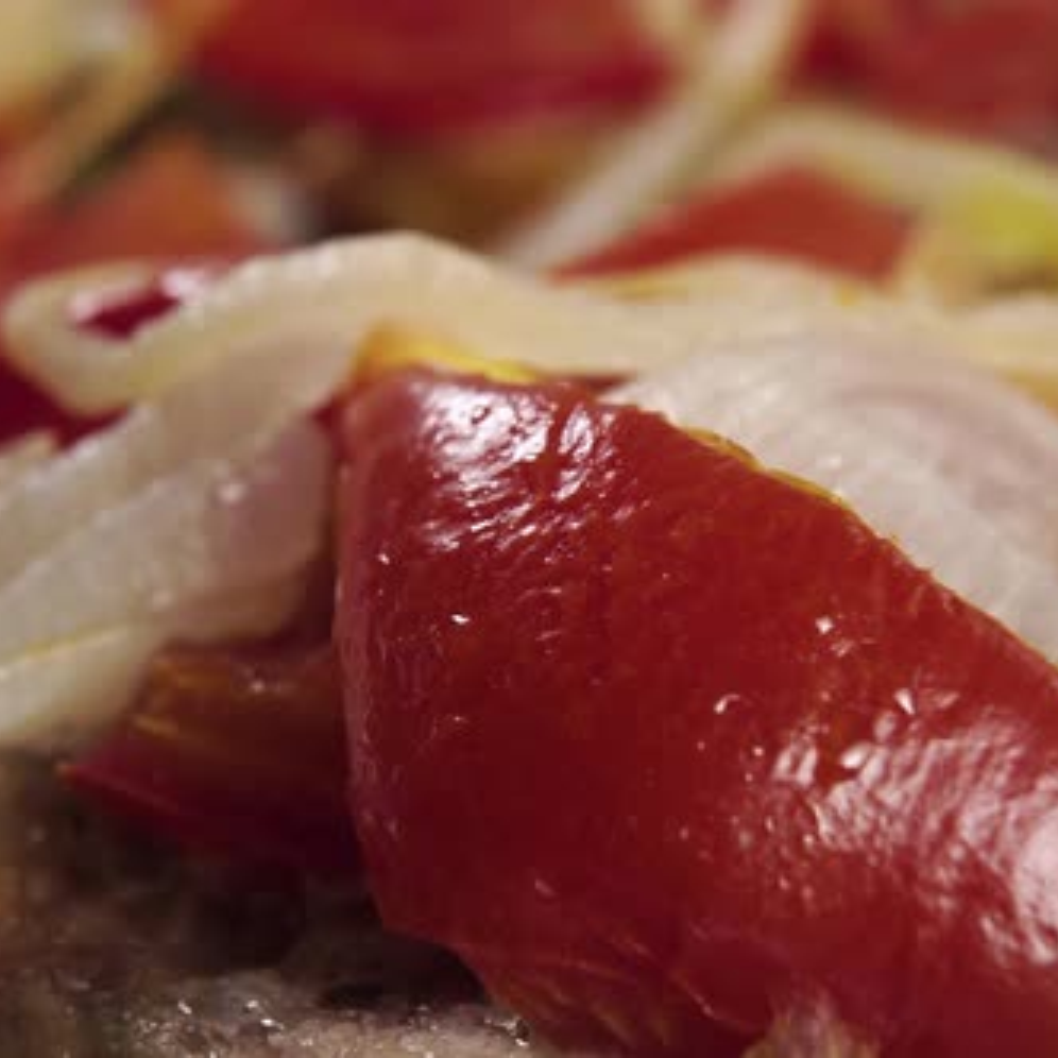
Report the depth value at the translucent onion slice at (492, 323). 11.0 cm
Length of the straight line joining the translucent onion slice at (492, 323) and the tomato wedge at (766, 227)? 3.5 cm
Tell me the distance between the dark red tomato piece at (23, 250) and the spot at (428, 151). 2.1 cm
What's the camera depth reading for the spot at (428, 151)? 16.4 cm
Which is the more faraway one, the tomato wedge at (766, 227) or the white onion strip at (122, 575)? The tomato wedge
